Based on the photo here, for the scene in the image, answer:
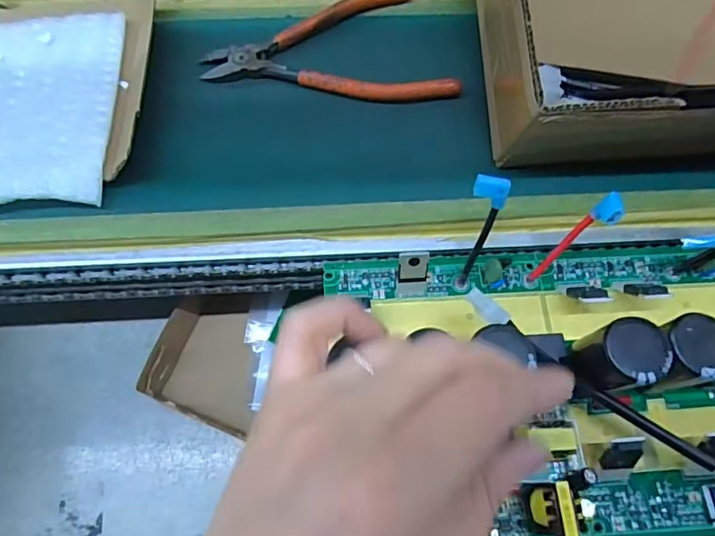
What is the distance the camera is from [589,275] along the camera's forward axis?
0.959 feet

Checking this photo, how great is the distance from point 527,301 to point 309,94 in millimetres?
184

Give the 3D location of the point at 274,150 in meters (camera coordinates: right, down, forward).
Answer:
(-0.052, -0.074, 0.322)

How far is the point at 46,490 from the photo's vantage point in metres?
0.341

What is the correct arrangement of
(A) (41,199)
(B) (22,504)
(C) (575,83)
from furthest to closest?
(B) (22,504) → (C) (575,83) → (A) (41,199)

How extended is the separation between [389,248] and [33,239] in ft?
0.634

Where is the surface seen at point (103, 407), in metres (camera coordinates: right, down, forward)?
(-0.178, 0.098, 0.363)

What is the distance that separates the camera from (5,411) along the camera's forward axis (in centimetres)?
36.4

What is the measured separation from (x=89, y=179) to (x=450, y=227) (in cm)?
19.8

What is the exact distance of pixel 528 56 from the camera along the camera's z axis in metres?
0.244

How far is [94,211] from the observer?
280mm

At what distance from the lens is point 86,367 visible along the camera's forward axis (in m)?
0.375

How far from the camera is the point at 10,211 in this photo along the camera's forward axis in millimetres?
276

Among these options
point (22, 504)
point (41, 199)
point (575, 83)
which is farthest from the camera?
point (22, 504)

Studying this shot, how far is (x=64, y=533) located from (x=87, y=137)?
25.0 cm

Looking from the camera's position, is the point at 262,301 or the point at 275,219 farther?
the point at 262,301

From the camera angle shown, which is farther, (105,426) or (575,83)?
(105,426)

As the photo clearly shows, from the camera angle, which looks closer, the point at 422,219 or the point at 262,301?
the point at 422,219

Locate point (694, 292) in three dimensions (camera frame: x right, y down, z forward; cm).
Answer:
(18.8, 1.4, 28.9)

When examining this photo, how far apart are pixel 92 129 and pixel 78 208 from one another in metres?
0.046

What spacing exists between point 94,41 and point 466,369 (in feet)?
1.003

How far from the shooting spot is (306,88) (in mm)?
326

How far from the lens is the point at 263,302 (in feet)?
1.239
